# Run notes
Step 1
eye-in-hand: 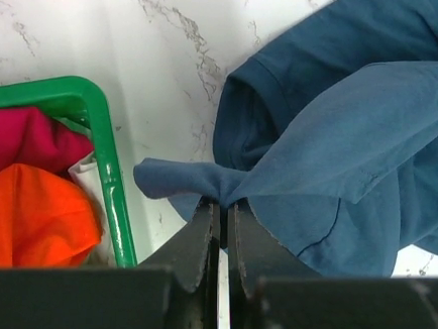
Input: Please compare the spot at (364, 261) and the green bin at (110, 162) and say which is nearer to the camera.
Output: the green bin at (110, 162)
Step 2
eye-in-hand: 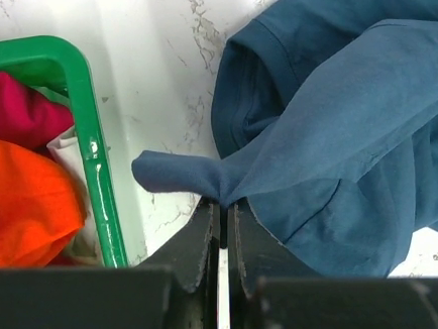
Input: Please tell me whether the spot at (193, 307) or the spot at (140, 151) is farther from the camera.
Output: the spot at (140, 151)
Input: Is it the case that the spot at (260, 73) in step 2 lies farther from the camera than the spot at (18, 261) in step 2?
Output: yes
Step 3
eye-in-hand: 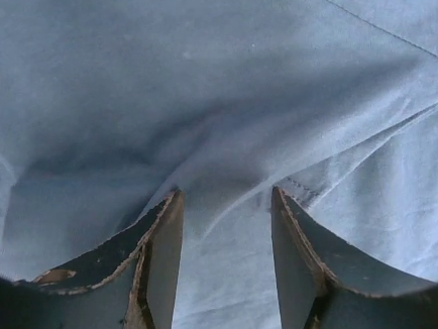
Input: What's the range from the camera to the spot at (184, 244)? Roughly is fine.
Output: about 19 cm
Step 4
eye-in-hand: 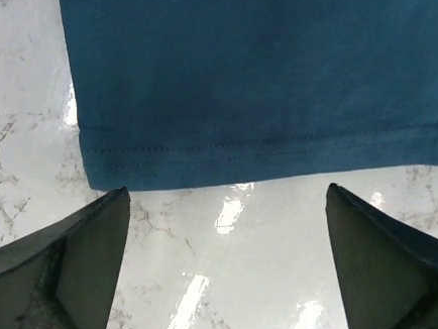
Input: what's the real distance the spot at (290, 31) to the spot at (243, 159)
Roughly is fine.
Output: about 5 cm
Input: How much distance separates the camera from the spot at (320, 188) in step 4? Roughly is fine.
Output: about 18 cm
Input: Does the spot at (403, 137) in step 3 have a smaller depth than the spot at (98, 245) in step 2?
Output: yes
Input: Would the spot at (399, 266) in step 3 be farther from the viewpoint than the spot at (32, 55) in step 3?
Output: yes
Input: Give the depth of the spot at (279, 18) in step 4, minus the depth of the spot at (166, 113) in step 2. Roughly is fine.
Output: -12 cm
